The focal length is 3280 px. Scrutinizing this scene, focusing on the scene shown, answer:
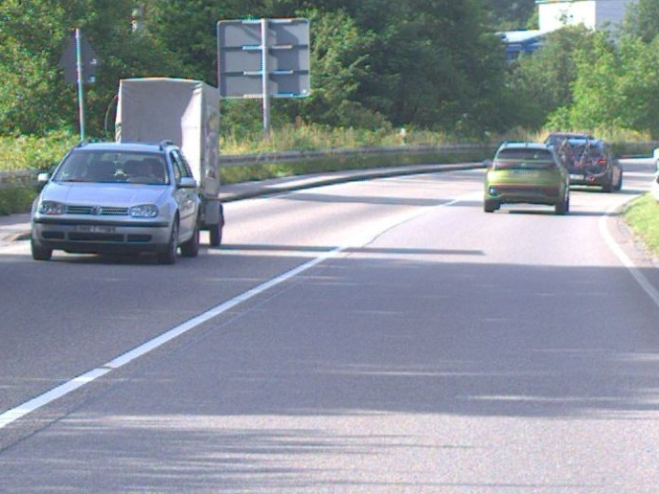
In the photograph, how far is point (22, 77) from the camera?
7495 centimetres

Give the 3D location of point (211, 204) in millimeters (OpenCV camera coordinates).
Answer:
(-1449, -520, 40057)

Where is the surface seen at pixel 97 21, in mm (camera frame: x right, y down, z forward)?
(-5247, -5078, 74155)

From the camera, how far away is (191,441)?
16.9 m

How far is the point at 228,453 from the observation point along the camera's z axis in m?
16.4

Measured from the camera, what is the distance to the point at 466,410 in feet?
63.1

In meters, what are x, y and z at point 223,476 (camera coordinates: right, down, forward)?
(-0.49, 1.06, 15.25)

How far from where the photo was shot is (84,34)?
7330 centimetres

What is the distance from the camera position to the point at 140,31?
75.1 m

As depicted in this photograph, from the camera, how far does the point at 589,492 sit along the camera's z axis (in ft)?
48.5

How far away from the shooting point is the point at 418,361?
23572 mm

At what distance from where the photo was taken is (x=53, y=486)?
48.1ft
